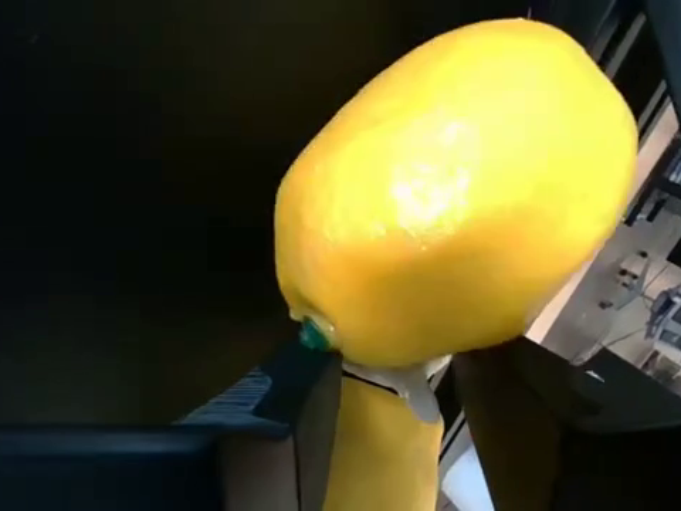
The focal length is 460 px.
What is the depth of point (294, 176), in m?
0.075
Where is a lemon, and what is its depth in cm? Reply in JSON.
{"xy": [451, 192], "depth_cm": 6.4}
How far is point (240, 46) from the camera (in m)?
0.073
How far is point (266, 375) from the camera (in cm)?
7.1
